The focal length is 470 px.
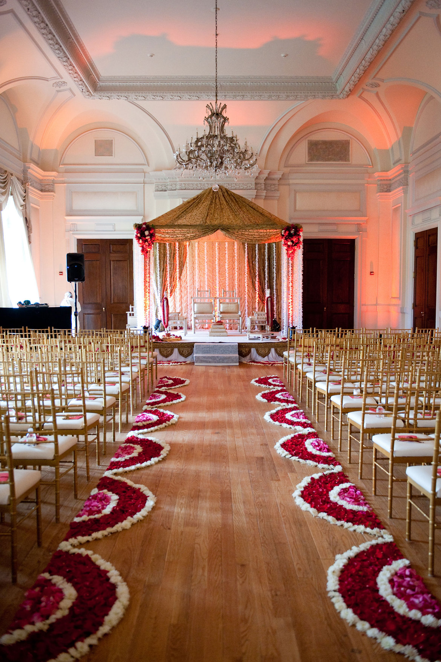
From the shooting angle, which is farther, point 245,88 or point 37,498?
point 245,88

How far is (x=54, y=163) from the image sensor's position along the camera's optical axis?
1185cm

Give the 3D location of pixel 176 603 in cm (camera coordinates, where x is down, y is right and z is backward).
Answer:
(131, -21, -225)

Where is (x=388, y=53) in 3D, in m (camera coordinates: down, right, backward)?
(-4.93, 2.97, -8.30)

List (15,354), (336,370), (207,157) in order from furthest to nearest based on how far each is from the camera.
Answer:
(207,157) → (336,370) → (15,354)

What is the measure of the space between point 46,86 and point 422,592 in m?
10.9

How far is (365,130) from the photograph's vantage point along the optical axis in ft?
38.7

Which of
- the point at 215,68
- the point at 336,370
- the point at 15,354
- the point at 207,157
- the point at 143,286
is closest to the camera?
the point at 15,354

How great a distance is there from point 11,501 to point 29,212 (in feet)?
32.9

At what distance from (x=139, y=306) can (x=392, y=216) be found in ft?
22.6

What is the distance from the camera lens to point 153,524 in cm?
301

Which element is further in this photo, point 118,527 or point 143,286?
point 143,286

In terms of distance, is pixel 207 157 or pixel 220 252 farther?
pixel 220 252

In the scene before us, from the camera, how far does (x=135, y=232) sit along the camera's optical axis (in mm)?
10148

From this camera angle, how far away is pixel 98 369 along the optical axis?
17.2 feet

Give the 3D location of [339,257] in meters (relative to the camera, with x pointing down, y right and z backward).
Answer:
(-1.94, 3.13, -12.34)

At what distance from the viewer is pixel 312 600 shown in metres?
2.27

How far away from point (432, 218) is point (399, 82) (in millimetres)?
2766

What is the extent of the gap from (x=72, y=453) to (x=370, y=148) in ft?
36.7

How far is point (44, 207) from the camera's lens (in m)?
12.0

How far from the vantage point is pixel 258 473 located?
3861mm

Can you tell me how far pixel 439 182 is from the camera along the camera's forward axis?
932 centimetres

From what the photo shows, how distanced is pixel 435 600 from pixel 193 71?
9.91 meters
